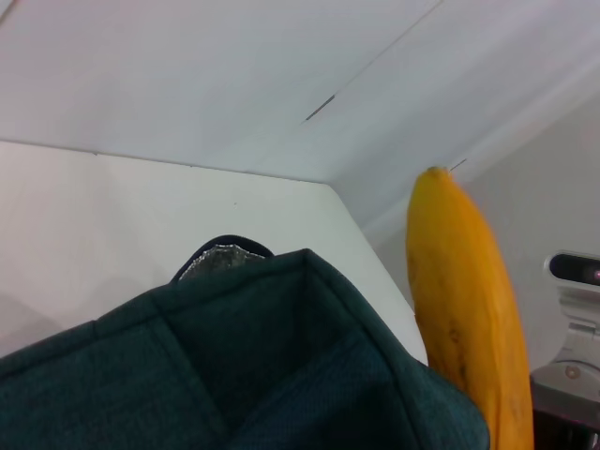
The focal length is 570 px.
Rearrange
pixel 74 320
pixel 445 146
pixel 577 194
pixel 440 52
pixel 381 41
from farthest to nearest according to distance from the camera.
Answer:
pixel 577 194 > pixel 445 146 > pixel 440 52 > pixel 381 41 > pixel 74 320

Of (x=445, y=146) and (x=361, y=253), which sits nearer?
(x=361, y=253)

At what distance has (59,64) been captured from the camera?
0.37 m

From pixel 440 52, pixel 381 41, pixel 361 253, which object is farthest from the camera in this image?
pixel 361 253

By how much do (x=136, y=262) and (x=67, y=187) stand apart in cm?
7.6

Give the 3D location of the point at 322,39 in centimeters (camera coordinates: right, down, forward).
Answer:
(2.5, -16.8, 51.2)

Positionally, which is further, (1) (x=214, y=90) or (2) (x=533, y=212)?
(2) (x=533, y=212)

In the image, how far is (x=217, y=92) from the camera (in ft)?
1.63

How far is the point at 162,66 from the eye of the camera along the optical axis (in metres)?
0.43

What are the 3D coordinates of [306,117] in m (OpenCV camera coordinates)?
(0.013, -0.123, 0.638)

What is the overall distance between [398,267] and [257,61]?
1.15 meters

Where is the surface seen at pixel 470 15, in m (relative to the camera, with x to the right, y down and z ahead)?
(0.192, -0.232, 0.628)

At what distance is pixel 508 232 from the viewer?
142.4 centimetres

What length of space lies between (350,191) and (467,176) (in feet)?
1.66

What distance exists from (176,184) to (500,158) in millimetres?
1061

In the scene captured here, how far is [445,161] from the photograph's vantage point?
1.15 metres

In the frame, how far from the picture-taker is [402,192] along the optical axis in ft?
3.95

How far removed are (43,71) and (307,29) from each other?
218 millimetres

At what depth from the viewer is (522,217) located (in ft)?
4.63

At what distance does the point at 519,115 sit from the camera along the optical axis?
114.7 cm

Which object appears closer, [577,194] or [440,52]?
[440,52]

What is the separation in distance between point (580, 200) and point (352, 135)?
846 mm

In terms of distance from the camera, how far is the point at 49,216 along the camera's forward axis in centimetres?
40.0
